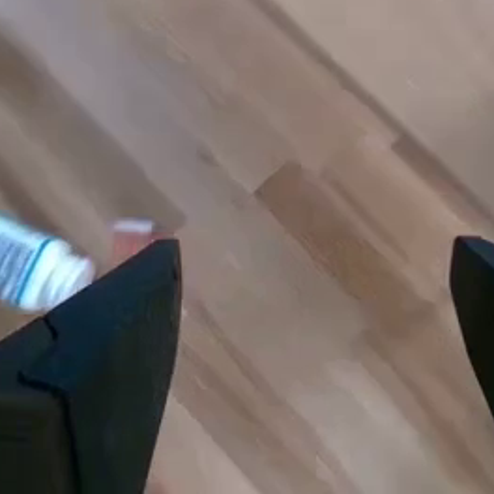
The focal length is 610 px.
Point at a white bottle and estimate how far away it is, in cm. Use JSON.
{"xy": [17, 262], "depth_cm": 39.3}
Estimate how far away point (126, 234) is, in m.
0.413
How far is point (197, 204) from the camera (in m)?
0.432
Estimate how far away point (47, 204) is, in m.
0.440
